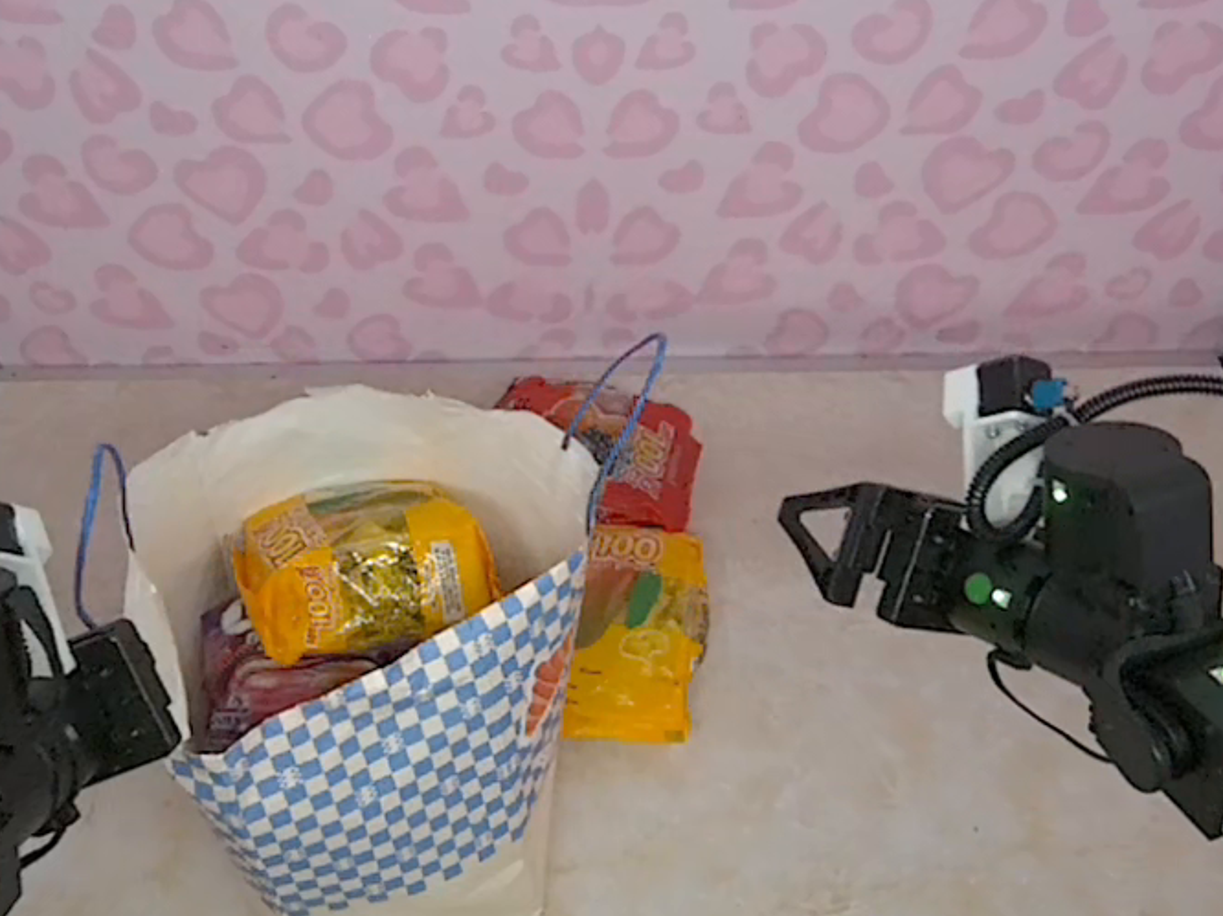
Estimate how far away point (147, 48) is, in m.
1.02
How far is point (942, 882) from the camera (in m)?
0.93
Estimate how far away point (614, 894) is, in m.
0.92
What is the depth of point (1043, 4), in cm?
101.1
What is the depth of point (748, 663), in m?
1.05
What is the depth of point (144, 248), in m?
1.16
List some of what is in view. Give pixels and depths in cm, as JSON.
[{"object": "purple Fox's candy bag", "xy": [239, 685], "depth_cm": 86.9}]
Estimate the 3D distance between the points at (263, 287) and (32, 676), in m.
0.61
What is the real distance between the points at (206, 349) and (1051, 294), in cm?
75.6
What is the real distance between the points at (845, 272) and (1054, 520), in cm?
61.0
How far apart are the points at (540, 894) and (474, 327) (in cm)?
53.1
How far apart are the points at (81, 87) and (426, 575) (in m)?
0.50
